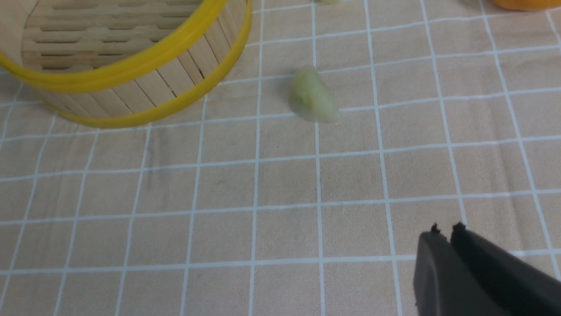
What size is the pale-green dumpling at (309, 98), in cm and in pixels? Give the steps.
Real span ≈ 4.6 cm
Edge pixels: (295, 75), (325, 123)
Apparent span = √((325 − 295)² + (123 − 75)²) = 57 px
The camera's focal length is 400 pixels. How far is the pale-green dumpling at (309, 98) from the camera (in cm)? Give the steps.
Distance from the camera = focal length × real span ÷ apparent span = 400 × 4.6 ÷ 57 = 32.3 cm
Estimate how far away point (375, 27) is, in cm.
35.1
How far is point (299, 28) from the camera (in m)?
0.366
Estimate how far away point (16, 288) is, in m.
0.303
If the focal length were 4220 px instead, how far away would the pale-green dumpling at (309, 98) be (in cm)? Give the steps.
Distance from the camera = focal length × real span ÷ apparent span = 4220 × 4.6 ÷ 57 = 340.6 cm
